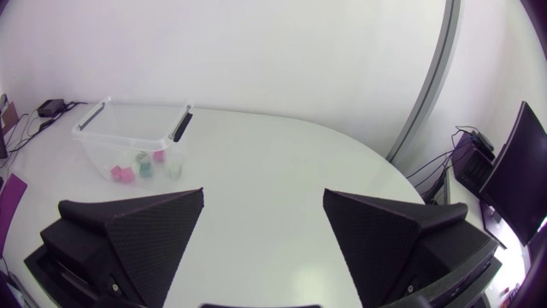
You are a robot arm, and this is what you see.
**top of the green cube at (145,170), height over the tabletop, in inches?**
3.7 inches

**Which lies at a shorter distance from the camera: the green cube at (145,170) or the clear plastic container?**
The clear plastic container

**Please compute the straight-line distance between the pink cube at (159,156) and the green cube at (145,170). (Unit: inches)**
2.9 inches

